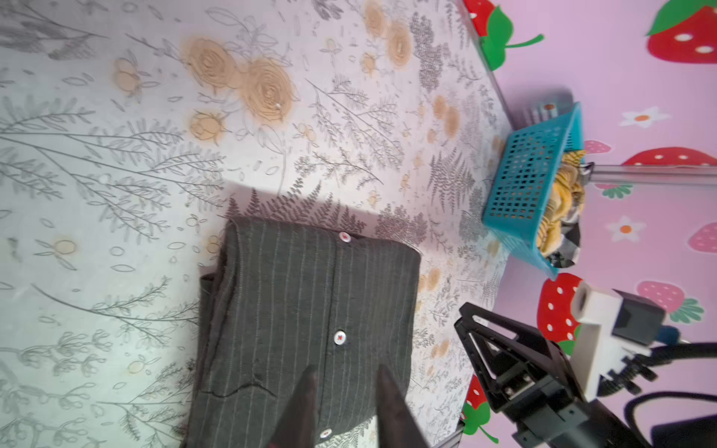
> What's the z-distance of the surface at x=296, y=122 from the camera?
221 mm.
> The surface at x=493, y=61 vs the surface at x=376, y=176: is the first one nearer the camera? True or false?
False.
> Could you figure out which of the surface at x=129, y=339 and the surface at x=59, y=251 is farther away?
The surface at x=129, y=339.
